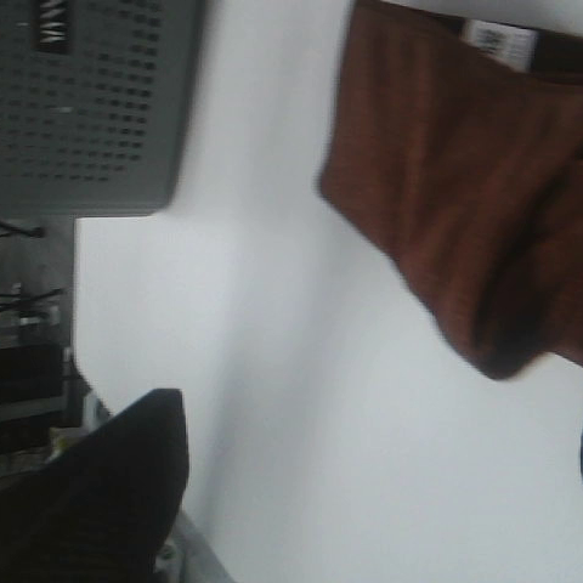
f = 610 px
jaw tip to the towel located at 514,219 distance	9.1 centimeters
